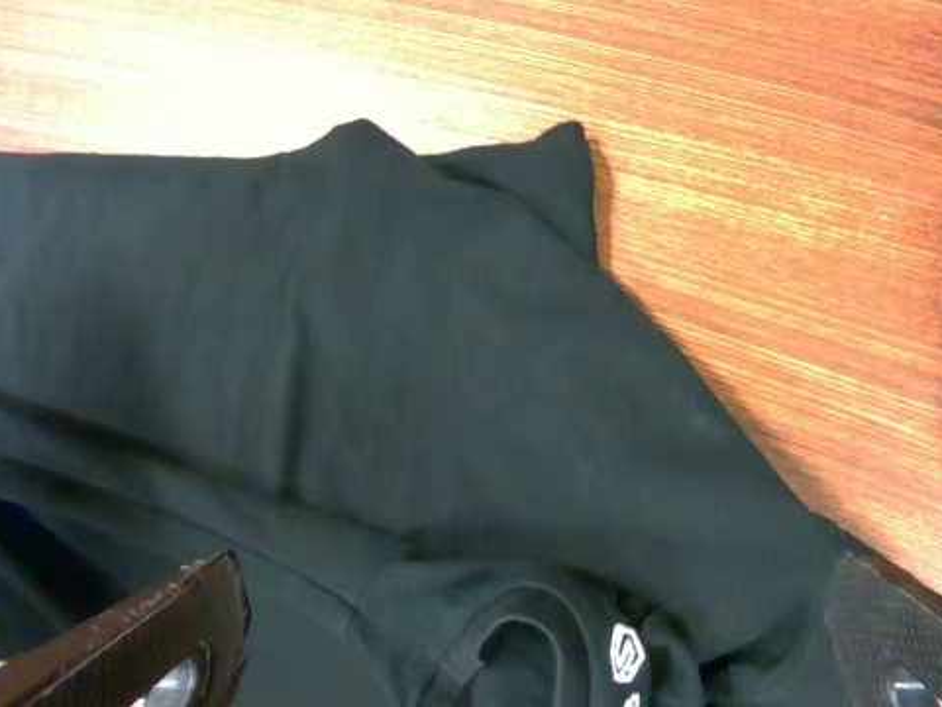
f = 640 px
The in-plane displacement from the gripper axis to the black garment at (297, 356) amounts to 13.7 centimeters to the left and 7.2 centimeters down.
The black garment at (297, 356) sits 28.2 centimeters from the gripper's fingertips.
